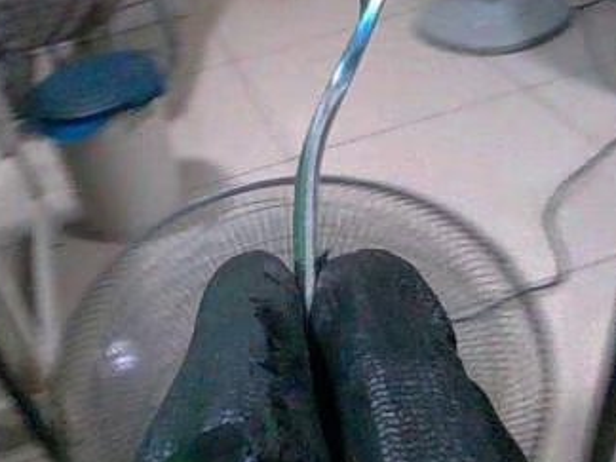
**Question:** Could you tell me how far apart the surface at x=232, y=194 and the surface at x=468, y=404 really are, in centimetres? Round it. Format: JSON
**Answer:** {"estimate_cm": 54}

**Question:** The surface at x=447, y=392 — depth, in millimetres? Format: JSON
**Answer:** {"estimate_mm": 68}

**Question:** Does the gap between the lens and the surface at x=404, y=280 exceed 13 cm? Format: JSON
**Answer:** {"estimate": false}

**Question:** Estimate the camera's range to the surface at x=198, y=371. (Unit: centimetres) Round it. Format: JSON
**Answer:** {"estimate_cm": 7}

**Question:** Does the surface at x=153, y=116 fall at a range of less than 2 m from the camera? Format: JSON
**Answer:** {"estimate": true}

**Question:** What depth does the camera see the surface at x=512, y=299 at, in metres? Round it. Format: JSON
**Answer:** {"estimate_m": 0.64}

